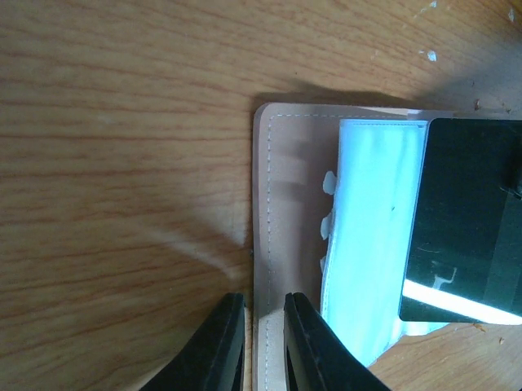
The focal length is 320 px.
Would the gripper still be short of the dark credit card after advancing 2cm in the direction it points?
Yes.
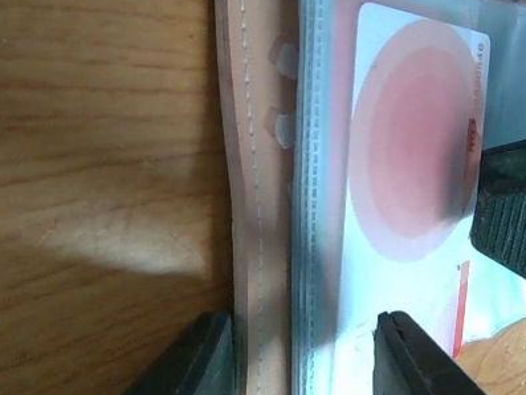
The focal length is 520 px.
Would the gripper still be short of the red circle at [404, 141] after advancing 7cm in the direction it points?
No.
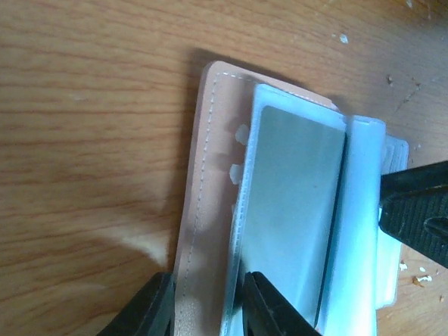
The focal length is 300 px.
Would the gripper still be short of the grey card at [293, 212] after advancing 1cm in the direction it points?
Yes.
